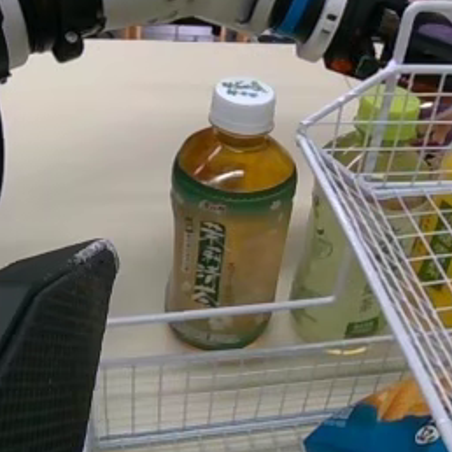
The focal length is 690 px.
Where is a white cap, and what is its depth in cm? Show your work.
Location: (244, 102)
Opposite edges: (211, 105), (274, 105)
Apparent span = 274 - 211 = 63 px
True span ≈ 2.8 cm
Distance from the camera = focal length · true span / apparent span = 690 · 2.8 / 63 = 30.7 cm
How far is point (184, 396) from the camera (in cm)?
34.8
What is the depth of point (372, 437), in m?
0.270
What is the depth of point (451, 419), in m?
0.151
